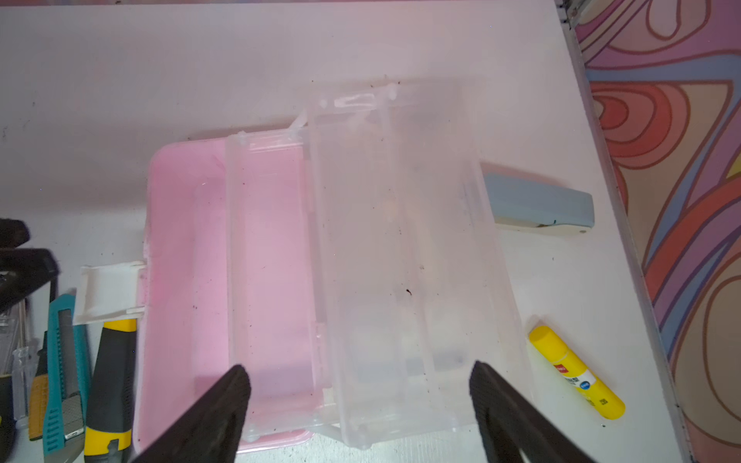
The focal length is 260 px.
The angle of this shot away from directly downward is 15°.
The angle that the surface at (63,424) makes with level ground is 22°.
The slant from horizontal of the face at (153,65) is 0°.
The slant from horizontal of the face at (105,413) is 3°.
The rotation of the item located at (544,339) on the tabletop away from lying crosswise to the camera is 47°.
